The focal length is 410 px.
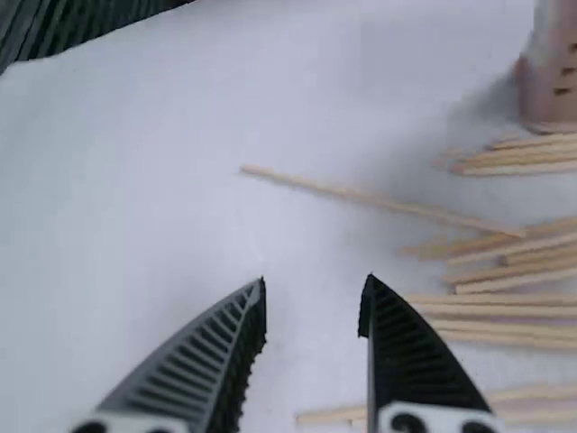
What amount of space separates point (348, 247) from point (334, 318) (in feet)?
0.132

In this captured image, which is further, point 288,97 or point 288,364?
point 288,97

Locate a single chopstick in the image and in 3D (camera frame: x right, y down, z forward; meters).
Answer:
[380,204], at (0.058, -0.004, 0.236)

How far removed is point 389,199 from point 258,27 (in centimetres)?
19.0

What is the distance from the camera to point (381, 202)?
0.236 metres

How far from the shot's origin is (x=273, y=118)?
11.24 inches

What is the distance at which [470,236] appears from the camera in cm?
21.3

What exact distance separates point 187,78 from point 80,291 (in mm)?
185

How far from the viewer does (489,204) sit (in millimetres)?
215

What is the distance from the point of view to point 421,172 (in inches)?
9.23

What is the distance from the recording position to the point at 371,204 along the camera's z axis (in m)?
0.237

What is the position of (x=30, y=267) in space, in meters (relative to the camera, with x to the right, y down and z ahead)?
(-0.190, 0.043, 0.315)

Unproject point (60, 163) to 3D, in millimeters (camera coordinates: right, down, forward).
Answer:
(-188, -41, 355)

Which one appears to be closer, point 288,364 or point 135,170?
point 288,364

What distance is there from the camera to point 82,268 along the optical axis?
0.294 m

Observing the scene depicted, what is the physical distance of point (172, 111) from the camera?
32.7cm

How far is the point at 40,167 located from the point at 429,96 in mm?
325

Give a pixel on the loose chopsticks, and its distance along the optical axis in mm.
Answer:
(505, 271), 203 mm

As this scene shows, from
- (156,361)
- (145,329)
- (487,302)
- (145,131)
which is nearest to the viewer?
(156,361)
